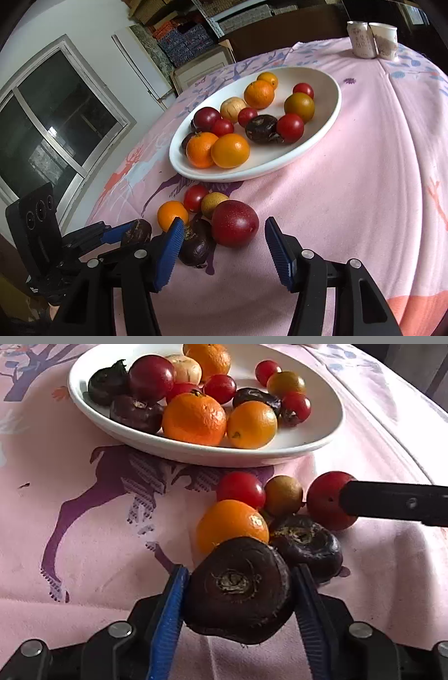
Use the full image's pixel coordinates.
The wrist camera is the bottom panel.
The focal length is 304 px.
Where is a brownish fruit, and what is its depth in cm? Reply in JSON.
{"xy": [283, 494], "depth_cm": 18.6}
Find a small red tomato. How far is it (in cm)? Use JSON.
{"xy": [240, 488], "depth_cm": 17.7}
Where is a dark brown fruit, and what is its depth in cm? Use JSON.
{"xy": [238, 588], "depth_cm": 10.3}
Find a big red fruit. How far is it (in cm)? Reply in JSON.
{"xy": [324, 498], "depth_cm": 18.3}
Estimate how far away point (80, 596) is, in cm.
13.0
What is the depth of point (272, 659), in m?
0.13
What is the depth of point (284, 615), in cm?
10.0
